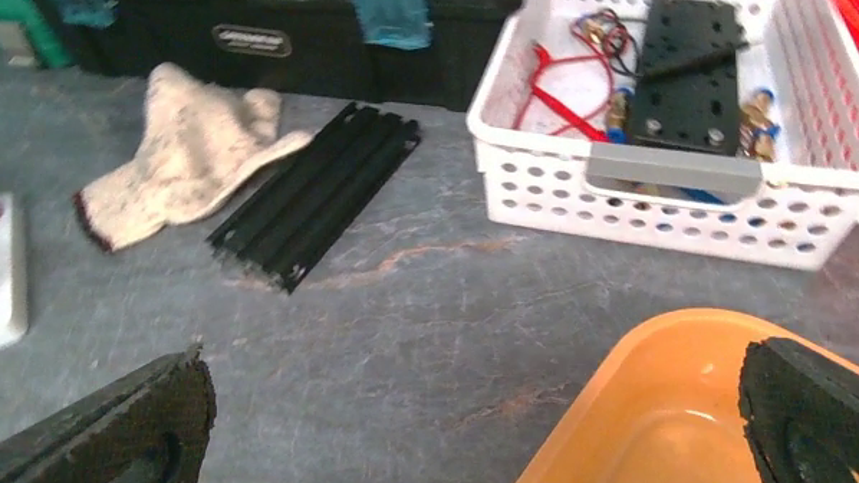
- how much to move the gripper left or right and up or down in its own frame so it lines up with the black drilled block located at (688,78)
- right: 15.6 cm, down: 3.7 cm
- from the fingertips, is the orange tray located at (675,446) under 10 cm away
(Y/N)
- N
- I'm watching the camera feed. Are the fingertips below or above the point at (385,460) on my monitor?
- above
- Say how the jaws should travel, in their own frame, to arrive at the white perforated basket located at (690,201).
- right: 11.8 cm, down: 6.7 cm, forward: 18.6 cm
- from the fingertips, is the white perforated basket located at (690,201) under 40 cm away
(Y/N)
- Y
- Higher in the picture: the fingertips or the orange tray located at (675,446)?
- the fingertips
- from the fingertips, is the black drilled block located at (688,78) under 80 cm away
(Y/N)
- Y
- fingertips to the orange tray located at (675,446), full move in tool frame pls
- right: 9.5 cm, down: 14.3 cm, forward: 9.9 cm
